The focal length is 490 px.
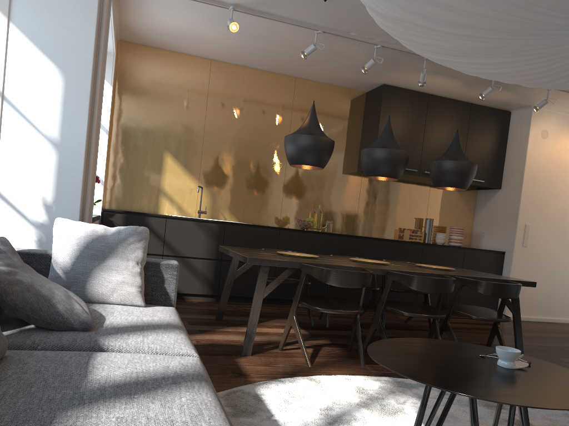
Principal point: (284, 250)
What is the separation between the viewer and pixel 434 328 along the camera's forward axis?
387 cm

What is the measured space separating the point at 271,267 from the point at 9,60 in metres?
3.38

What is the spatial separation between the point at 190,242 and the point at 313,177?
1961 millimetres

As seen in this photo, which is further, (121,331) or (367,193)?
(367,193)

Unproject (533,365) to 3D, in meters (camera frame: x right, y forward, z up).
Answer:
(1.00, 1.97, -0.47)

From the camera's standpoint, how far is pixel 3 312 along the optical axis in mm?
2052

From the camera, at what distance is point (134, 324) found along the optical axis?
6.85 feet

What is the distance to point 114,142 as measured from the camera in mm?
5600

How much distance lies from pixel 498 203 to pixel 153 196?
4582mm

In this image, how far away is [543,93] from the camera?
577 centimetres

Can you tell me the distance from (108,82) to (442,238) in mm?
4609

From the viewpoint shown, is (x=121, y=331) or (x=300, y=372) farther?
(x=300, y=372)

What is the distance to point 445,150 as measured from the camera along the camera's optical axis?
6390mm

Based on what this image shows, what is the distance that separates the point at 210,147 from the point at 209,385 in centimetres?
475

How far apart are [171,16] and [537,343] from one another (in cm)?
488

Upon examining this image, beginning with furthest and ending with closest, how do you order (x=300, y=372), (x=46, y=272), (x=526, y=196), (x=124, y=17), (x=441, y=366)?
(x=526, y=196)
(x=124, y=17)
(x=300, y=372)
(x=46, y=272)
(x=441, y=366)

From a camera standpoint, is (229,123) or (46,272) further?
(229,123)

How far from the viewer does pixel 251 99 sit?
604 cm

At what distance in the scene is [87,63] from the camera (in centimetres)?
287

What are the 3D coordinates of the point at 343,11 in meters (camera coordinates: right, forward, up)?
(0.50, 4.20, 2.04)

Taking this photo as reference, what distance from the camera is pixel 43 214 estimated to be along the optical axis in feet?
9.39

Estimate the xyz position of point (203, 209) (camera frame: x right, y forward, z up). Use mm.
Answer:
(-989, 5969, 486)

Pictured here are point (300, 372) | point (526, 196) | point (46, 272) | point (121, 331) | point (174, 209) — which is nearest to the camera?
point (121, 331)
